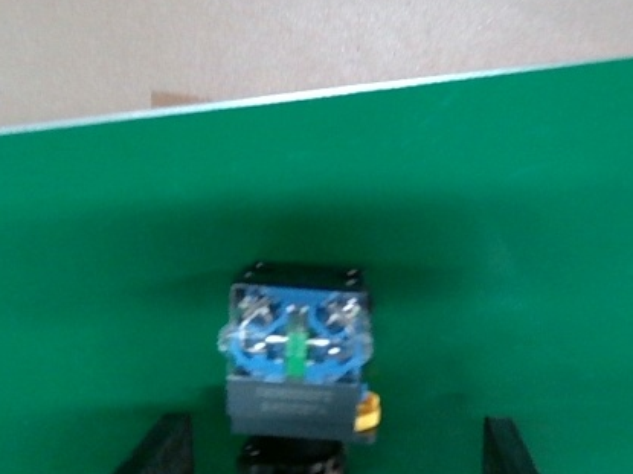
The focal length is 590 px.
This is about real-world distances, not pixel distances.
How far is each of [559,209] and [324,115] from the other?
0.068m

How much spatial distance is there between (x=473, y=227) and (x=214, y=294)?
0.242ft

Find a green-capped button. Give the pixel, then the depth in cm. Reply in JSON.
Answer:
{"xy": [296, 429], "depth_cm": 14.4}

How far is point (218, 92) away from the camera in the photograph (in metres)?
0.230

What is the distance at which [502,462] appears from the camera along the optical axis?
0.125 meters

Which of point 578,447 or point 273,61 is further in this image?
point 273,61

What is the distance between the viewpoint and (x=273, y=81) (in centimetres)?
22.7

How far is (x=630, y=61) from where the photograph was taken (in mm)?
146

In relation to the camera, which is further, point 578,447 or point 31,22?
point 31,22

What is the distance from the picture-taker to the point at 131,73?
0.761 ft

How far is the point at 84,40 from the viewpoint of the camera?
23.1 cm

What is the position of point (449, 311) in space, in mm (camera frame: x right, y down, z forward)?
(37, 21, 162)

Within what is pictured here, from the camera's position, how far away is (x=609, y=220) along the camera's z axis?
15.4 centimetres

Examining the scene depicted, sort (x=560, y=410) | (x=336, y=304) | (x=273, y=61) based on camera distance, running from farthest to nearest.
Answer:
1. (x=273, y=61)
2. (x=560, y=410)
3. (x=336, y=304)

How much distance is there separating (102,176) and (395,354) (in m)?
0.094

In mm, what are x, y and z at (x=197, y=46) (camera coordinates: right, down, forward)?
(-45, -72, 227)

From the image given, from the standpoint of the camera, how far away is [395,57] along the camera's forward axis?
0.221 metres

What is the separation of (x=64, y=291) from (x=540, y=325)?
133mm
